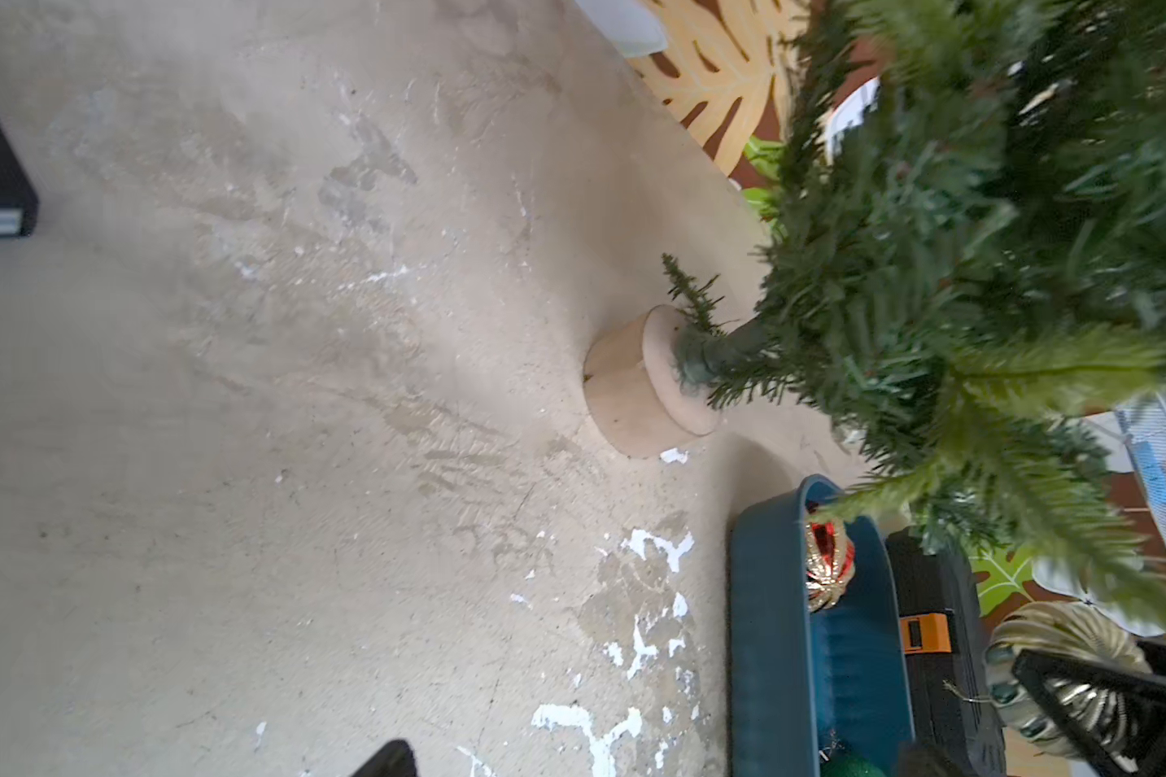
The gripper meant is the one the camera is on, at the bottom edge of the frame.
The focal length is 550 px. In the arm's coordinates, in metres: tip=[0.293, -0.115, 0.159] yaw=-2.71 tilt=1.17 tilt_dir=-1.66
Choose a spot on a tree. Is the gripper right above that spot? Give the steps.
Tree: at (1126, 197)
Where the gripper would land: (321, 764)
Error right in the picture ≈ 0.073 m
Error up in the picture ≈ 0.124 m
Picture right, in the arm's axes = (cos(yaw), sin(yaw)) = (cos(-2.71), sin(-2.71)) = (-0.908, -0.418)
Picture up, in the arm's axes = (-sin(yaw), cos(yaw)) = (0.418, -0.908)
Move = error right × picture right + error up × picture up = 0.073 × (-0.908, -0.418) + 0.124 × (0.418, -0.908) = (-0.014, -0.143) m
Target = tip + move = (0.293, -0.115) + (-0.014, -0.143) = (0.279, -0.258) m
Length of the move = √((-0.014)² + (-0.143)²) = 0.144 m
Lined up (within 0.02 m)? 0.144 ≥ 0.02, so no
